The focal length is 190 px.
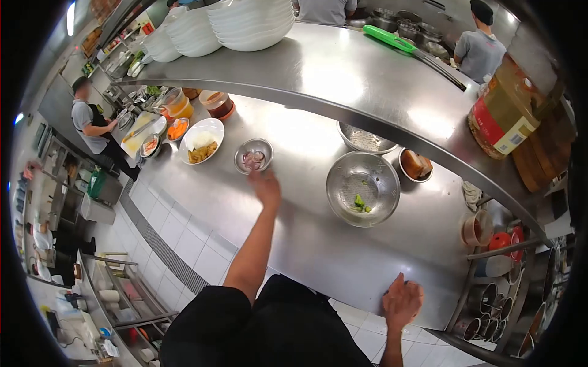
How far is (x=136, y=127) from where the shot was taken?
0.96 metres

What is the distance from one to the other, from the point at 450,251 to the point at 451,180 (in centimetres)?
33.0

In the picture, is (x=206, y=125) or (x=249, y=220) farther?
(x=206, y=125)

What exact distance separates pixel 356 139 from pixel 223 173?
0.56 metres

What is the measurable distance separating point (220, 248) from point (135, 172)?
1781mm

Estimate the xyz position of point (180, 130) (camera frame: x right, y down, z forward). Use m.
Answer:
(-0.626, -0.287, 0.836)

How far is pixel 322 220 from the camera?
2.084 ft

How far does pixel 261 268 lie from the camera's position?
0.41 meters

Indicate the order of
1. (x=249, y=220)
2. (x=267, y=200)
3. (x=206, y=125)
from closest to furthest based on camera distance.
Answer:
(x=267, y=200) < (x=249, y=220) < (x=206, y=125)

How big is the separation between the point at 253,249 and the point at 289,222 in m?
0.27

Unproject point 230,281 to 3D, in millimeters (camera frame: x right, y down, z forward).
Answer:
(-148, 217, 357)

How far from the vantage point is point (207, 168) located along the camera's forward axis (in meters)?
0.77

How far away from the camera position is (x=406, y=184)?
0.65 m

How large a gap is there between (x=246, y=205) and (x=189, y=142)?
17.49 inches

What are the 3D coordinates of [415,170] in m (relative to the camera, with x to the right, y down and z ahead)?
(0.442, -0.050, 0.604)

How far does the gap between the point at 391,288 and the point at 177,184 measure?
1.05 m

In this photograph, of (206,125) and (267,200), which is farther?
(206,125)

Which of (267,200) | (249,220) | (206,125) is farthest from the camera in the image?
(206,125)

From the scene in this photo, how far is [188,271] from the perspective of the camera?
1.42m

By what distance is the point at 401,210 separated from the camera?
1.982 ft

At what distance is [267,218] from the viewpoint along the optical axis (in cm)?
49.9

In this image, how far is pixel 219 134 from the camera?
785 mm
